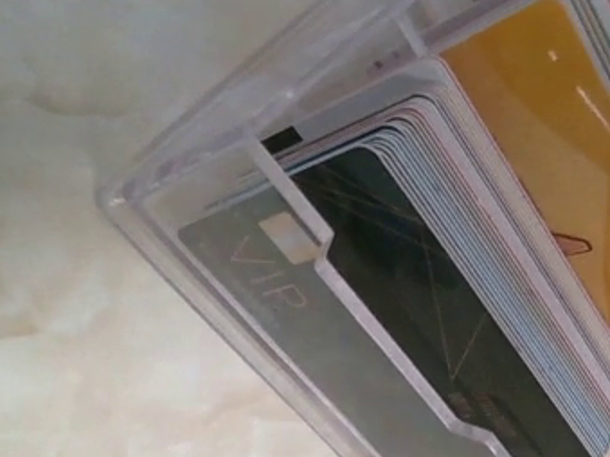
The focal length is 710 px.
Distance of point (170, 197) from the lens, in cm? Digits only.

14.2

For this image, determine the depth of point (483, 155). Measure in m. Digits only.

0.123

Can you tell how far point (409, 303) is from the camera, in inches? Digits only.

5.1

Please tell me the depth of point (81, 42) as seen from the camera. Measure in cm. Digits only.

15.0

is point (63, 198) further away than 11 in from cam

no

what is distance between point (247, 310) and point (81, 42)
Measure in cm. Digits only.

6.2

